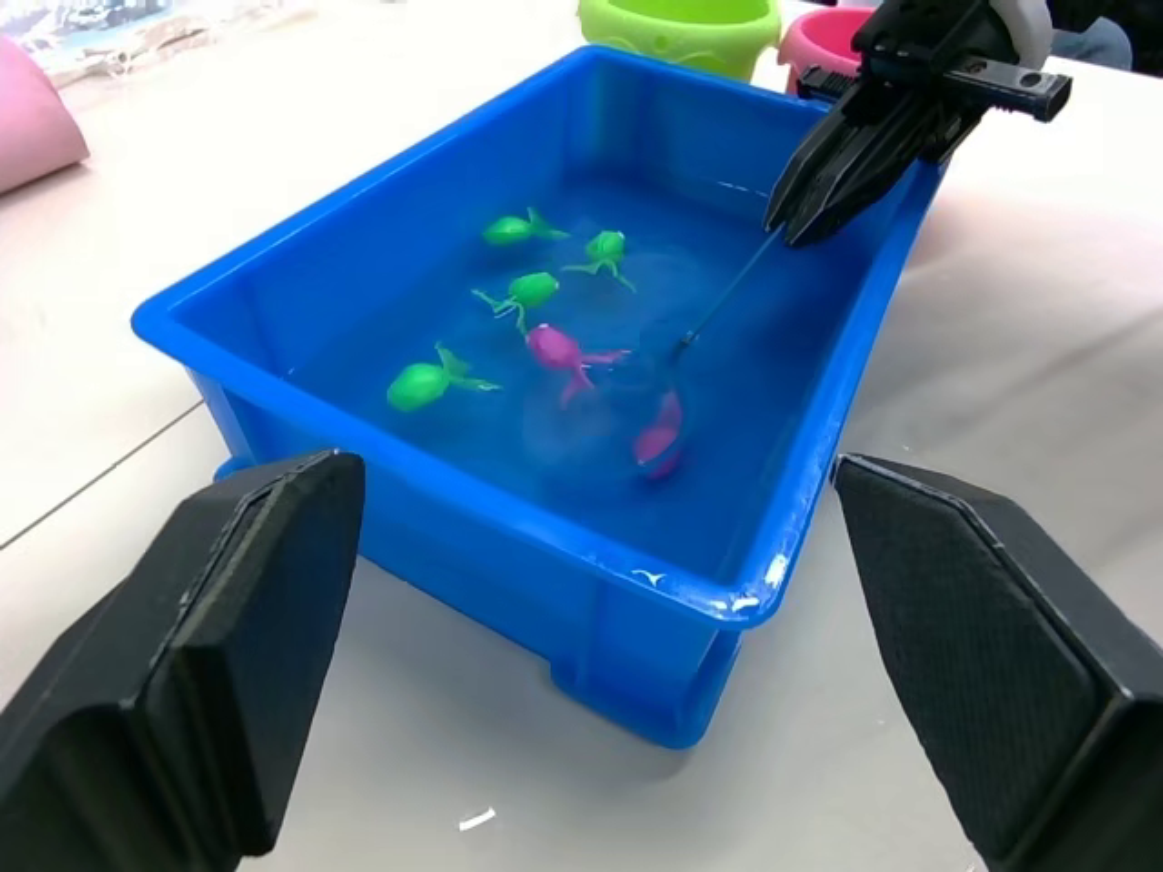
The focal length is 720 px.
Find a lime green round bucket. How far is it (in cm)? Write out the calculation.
Pixel: (720, 37)
Opposite edges: (589, 40), (776, 40)
Size in the image = 776 - 589 = 187 px
Real size ≈ 10.9 cm
Depth = focal length * real size / size in the image = 720 * 10.9 / 187 = 42.0 cm
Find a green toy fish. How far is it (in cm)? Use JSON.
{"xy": [511, 227], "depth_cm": 34.5}
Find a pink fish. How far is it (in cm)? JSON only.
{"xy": [558, 353], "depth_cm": 29.2}
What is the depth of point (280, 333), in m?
0.257
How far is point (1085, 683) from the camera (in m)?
0.058
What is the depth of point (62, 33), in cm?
56.3
